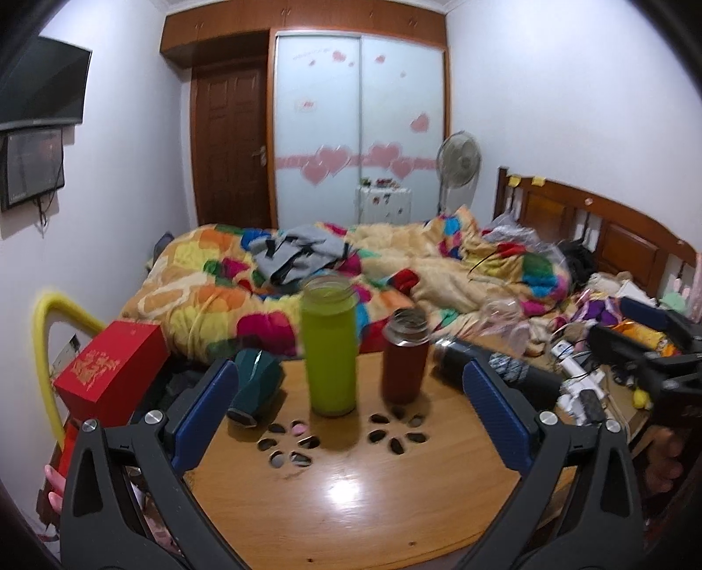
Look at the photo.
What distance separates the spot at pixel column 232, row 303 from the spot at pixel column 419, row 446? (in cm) Close to 50.3 centimetres.
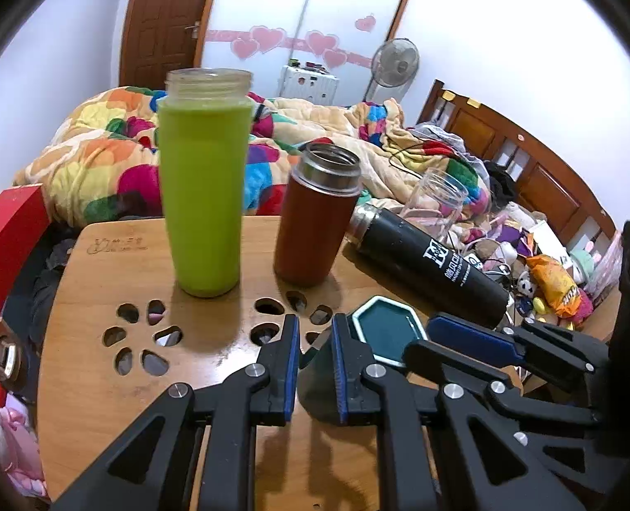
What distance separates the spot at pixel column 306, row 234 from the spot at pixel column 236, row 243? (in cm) Close to 5.8 centimetres.
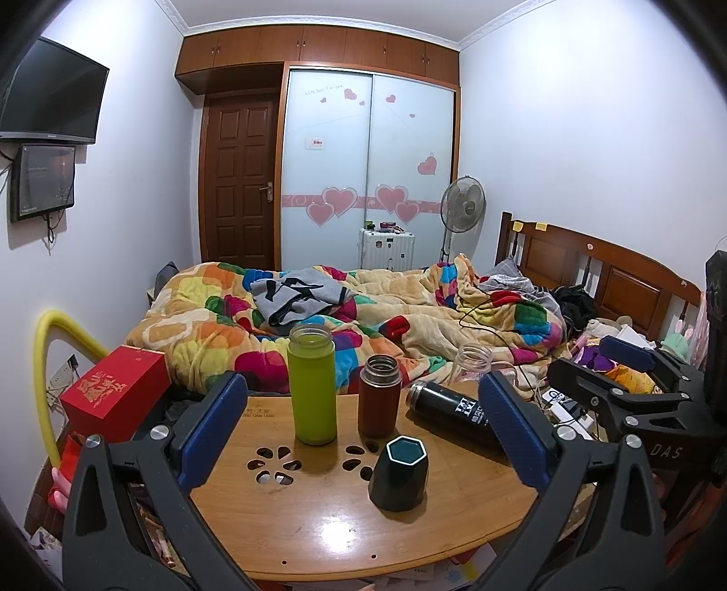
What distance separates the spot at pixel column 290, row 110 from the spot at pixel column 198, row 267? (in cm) Close to 159.7 centimetres.
